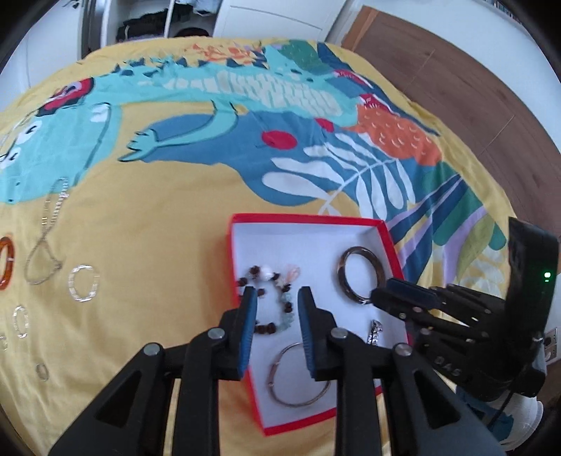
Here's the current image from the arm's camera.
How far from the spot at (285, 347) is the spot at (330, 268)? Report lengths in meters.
around 0.109 m

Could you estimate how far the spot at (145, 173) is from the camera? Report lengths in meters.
around 0.230 m

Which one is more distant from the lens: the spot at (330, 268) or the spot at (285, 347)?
the spot at (330, 268)

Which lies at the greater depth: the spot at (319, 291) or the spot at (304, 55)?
the spot at (304, 55)

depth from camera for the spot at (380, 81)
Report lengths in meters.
around 0.570 m

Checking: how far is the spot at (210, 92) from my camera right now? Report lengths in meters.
around 0.351 m

